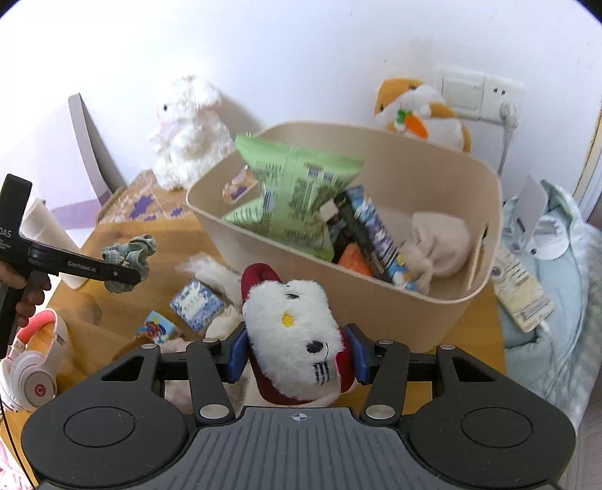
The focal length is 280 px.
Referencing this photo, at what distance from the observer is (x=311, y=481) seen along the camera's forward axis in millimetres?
37

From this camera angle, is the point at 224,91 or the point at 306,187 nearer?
the point at 306,187

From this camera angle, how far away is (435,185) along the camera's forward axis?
0.953 ft

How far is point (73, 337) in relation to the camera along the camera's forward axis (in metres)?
0.28

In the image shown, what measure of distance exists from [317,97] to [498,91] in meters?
0.36

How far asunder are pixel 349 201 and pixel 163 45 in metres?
0.43

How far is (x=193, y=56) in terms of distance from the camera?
0.34 metres

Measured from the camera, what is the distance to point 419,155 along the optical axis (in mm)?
279

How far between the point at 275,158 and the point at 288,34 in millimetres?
283

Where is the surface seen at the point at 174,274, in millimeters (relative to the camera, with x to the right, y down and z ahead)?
(-170, 14, 327)

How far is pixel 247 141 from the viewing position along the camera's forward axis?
0.774 ft

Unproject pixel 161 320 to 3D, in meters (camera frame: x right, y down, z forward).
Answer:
(-0.155, 0.061, 0.265)

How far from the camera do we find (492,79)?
35.9 cm

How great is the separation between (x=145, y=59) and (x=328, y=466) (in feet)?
1.85

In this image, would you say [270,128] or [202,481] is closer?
[202,481]

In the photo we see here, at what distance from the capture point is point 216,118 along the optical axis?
44.4 centimetres

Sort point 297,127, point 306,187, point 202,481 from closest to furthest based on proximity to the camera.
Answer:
point 202,481
point 306,187
point 297,127

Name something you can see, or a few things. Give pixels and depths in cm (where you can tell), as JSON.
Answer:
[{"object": "dark blue printed packet", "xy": [373, 230], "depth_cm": 23.0}, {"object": "beige plastic storage bin", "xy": [376, 298]}, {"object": "cream cloth pouch", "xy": [440, 241]}, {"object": "green snack packet", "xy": [297, 189], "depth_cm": 24.2}]
